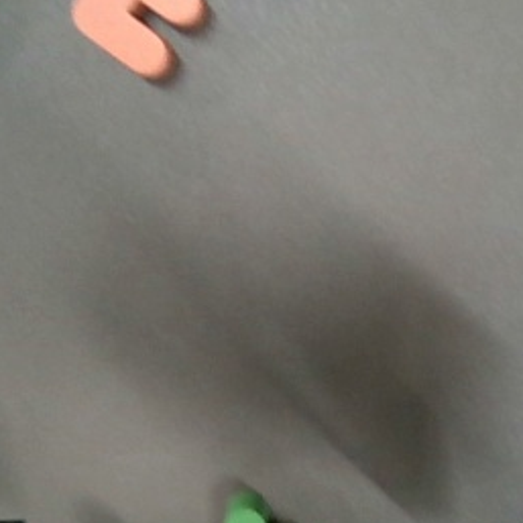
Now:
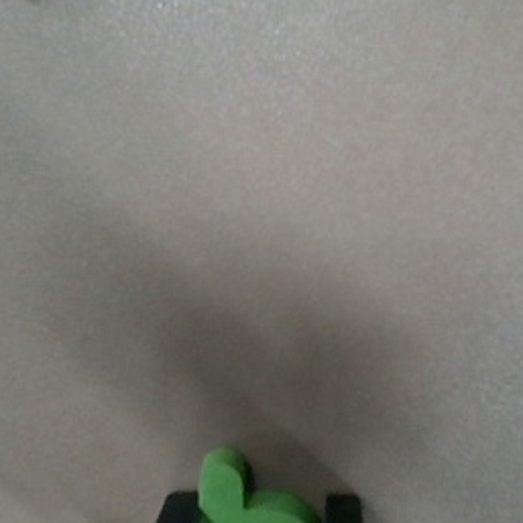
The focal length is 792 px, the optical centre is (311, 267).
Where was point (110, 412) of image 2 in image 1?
[218, 465]
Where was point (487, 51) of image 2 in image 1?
out of view
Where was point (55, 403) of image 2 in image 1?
[167, 455]
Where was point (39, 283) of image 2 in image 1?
[158, 346]
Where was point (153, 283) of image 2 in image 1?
[263, 349]
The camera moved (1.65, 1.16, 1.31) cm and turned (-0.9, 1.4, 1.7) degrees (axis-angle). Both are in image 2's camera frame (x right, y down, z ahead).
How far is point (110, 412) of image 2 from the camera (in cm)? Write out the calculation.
Same point in image 1: (218, 465)
Lens distortion: small
Corrected for the turn = (218, 465) rotated by (0.9, -1.4, -1.7) degrees = (204, 455)
Shift in x = 204 − 110 = 94 px
Pixels from centre = 204 − 311 = -107 px
Depth = (focal length × move right − pixels from centre × move ahead) / shift = (792 × 1.65 − (-107) × 1.31) / 94 = (1306.8 − (-140.17)) / 94 = 1446.97 / 94 = 15.4 cm
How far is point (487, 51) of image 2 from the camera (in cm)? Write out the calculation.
Same point in image 1: out of view, so can't triangulate
Depth ≈ 14.0 cm
